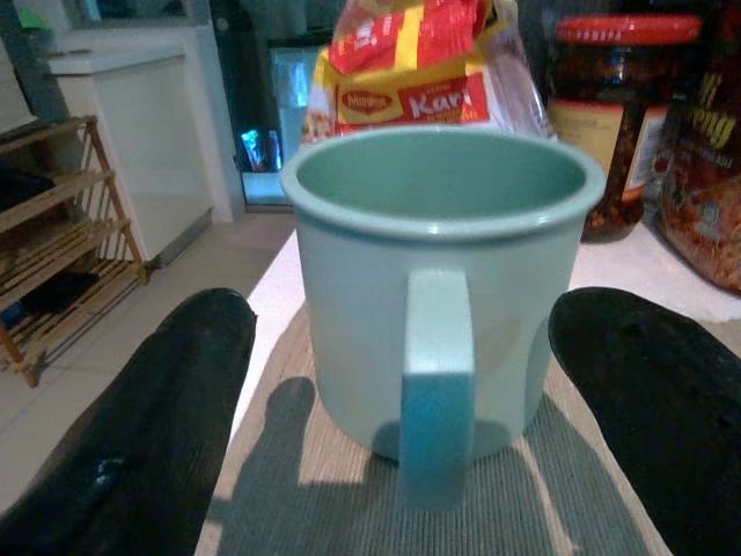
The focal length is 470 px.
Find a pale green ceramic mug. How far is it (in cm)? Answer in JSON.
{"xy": [438, 232], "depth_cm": 9.4}
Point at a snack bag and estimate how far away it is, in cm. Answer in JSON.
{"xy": [405, 63], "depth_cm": 15.9}
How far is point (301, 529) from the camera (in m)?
0.12
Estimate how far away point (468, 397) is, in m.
0.08
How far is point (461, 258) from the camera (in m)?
0.10
